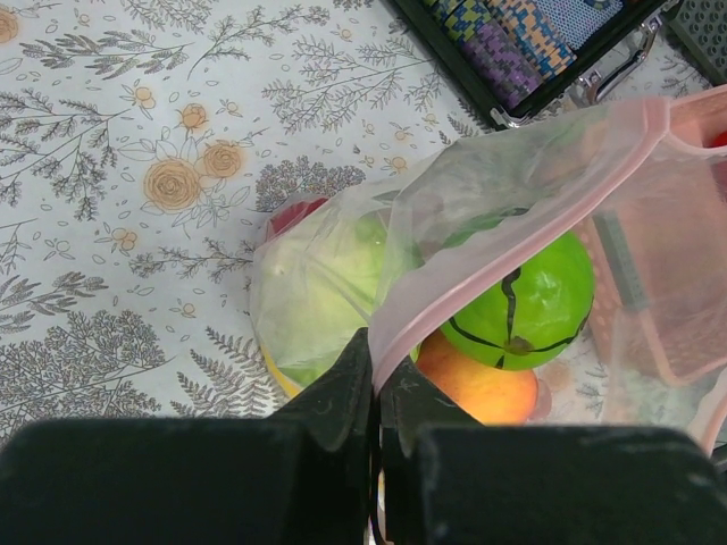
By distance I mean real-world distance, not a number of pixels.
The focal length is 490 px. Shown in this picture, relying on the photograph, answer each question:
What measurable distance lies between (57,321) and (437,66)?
0.361 metres

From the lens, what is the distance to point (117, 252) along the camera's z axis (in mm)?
355

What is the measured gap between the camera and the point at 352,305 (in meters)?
0.219

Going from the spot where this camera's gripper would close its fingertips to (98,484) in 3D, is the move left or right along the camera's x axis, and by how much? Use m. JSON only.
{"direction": "left", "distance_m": 0.021}

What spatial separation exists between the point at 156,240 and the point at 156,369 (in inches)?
3.67

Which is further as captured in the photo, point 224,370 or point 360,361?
point 224,370

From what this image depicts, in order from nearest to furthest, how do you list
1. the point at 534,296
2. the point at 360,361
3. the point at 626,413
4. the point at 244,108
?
1. the point at 360,361
2. the point at 534,296
3. the point at 244,108
4. the point at 626,413

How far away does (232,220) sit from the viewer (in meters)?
0.375

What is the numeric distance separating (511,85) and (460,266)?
0.331 metres

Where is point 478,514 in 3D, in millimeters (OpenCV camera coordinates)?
(7, 15, 30)

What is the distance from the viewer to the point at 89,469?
0.032 metres

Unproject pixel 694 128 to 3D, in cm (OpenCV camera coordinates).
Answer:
(34.1, -14.8, 48.5)

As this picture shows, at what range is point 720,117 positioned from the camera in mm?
495

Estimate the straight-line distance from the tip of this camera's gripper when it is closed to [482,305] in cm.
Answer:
7.7

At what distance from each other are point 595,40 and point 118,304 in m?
0.459

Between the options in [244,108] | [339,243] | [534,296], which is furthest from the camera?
[244,108]

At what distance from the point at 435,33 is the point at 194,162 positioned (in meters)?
0.220

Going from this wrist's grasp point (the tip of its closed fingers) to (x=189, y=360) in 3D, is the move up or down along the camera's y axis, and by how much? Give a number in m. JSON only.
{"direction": "down", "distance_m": 0.043}

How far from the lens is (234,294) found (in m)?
0.370

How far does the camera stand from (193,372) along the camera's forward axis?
1.172 ft

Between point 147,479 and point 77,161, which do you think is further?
point 77,161

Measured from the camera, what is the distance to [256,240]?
1.240ft

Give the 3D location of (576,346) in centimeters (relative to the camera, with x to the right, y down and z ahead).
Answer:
(19.2, 6.7, 43.0)

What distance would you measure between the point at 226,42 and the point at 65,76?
0.118 metres

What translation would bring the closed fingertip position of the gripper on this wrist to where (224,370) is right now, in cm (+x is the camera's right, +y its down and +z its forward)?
(-10.6, 5.2, 21.3)

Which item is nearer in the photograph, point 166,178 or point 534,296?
point 534,296

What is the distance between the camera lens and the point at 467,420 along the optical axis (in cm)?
7.6
